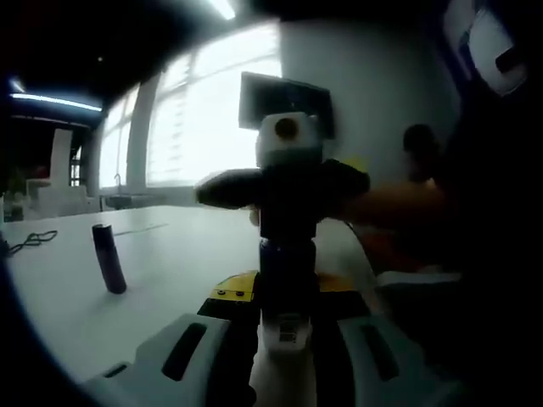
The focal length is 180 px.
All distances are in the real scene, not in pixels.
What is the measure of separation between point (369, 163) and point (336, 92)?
0.563 metres

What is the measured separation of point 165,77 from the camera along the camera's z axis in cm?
168.6

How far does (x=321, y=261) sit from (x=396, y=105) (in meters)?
1.282

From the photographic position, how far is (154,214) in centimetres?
68.2

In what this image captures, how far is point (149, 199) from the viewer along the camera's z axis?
1751 mm

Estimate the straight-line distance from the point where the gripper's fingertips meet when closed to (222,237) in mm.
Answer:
328

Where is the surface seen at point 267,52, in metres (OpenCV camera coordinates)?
(-0.086, -1.332, 1.242)

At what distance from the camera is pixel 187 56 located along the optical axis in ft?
5.097

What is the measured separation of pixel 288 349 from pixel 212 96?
1.846m

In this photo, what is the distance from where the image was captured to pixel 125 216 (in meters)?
0.603

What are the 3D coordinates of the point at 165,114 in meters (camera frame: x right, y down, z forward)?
(-1.340, -1.008, 1.677)

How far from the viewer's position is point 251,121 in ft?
2.991

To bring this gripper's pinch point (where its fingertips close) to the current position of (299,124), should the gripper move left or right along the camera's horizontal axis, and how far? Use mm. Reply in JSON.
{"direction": "right", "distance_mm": 29}

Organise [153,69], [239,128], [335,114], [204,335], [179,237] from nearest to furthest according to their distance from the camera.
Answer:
[204,335] → [179,237] → [239,128] → [335,114] → [153,69]

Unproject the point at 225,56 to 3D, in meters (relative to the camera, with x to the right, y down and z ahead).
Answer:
(-0.540, -1.487, 1.381)

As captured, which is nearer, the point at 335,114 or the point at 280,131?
the point at 280,131

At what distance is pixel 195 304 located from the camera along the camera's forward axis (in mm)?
159

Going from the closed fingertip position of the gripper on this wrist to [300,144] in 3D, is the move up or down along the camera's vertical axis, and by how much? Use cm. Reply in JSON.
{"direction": "up", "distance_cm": 11.0}

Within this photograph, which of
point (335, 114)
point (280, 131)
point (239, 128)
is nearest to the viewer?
point (280, 131)

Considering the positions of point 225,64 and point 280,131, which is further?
point 225,64

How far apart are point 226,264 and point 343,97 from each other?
1.285m

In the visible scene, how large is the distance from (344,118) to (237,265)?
1.185m

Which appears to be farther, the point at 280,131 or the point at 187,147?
the point at 187,147

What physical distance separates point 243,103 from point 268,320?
1.002m

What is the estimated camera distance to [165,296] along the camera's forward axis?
16.0cm

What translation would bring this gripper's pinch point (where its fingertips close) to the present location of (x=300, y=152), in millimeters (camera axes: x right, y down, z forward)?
(28, -101, 64)

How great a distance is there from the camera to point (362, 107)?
104.4 centimetres
